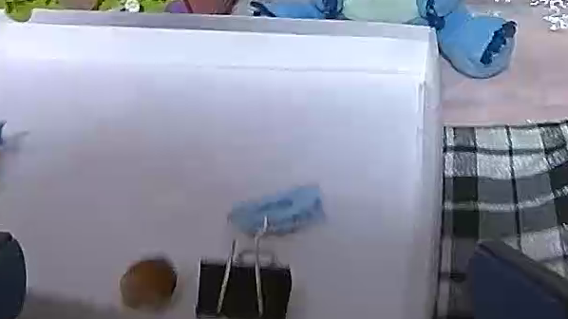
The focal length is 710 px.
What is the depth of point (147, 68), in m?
0.417
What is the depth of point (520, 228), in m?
0.279
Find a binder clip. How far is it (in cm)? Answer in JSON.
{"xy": [242, 289], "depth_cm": 24.7}
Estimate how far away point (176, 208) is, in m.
0.307
